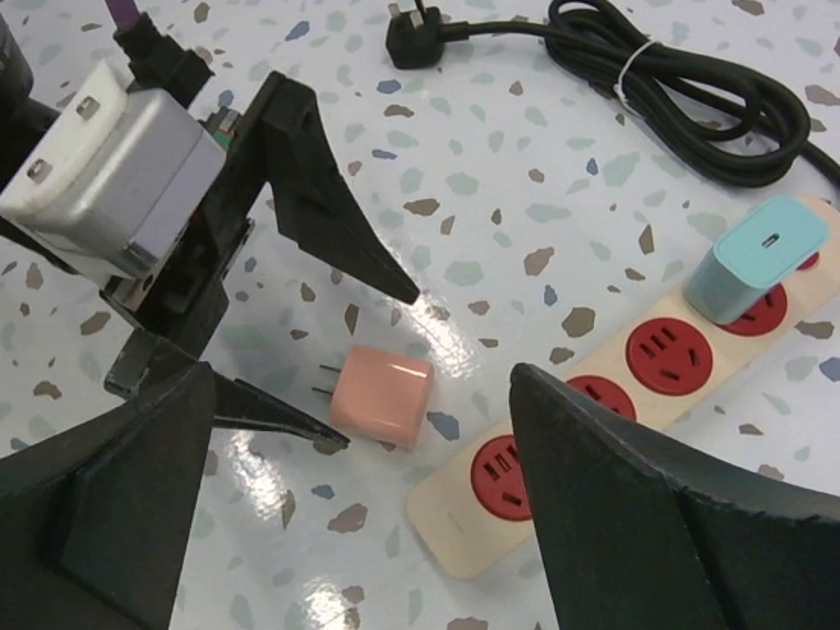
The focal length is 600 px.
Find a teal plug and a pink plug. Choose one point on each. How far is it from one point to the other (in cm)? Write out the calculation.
Teal plug: at (781, 236), depth ≈ 23.5 cm
Pink plug: at (378, 403), depth ≈ 28.6 cm
Difference in the image plane ≈ 17.6 cm
Depth difference = 28.6 − 23.5 = 5.1 cm
Distance = √(difference in the image plane² + depth difference²) = √(17.6² + 5.1²) = 18.3 cm
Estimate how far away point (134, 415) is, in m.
0.11
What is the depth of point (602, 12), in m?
0.36
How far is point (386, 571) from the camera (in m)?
0.28
